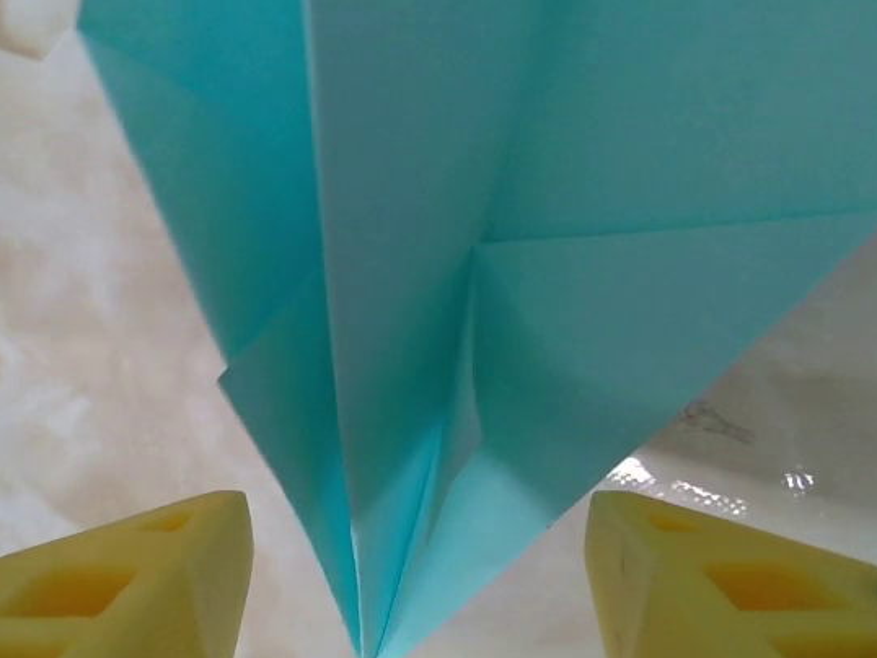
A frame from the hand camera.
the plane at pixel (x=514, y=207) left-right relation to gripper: right
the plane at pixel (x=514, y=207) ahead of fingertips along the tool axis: 1.9 cm
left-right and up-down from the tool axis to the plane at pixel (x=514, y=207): 1.4 cm right / 4.1 cm up
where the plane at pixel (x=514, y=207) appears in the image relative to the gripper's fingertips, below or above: above
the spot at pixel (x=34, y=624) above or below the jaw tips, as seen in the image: below
